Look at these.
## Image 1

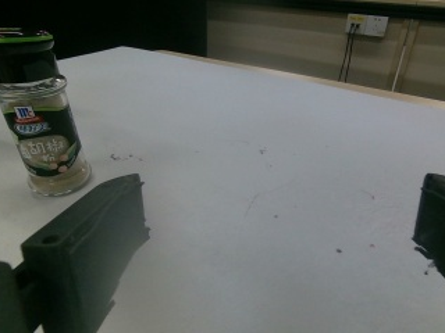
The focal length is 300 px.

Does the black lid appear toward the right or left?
left
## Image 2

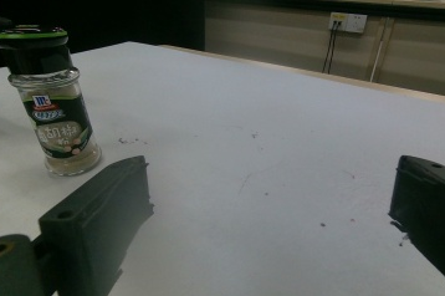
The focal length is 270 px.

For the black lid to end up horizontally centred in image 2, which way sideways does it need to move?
right
